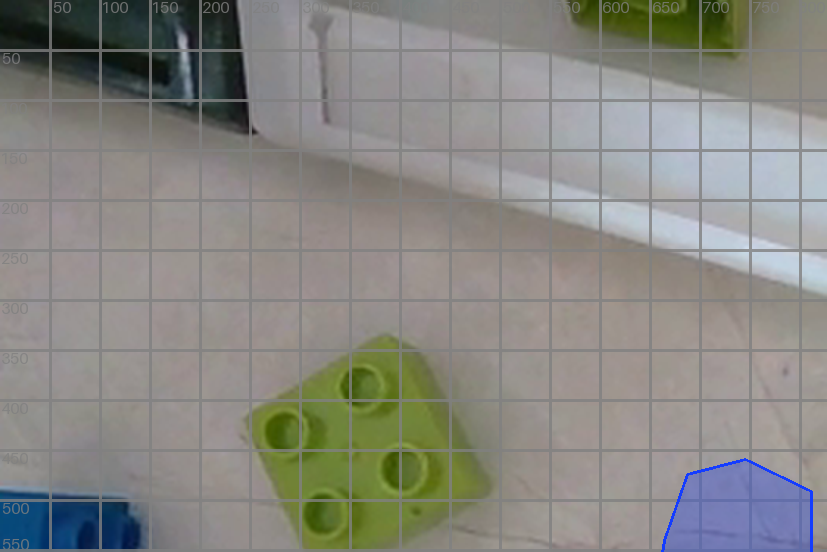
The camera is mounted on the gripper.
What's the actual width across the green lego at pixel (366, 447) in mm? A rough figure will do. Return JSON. {"answer_mm": 34}
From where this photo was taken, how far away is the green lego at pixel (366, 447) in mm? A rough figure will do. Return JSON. {"answer_mm": 215}
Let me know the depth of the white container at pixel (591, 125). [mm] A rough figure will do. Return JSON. {"answer_mm": 192}
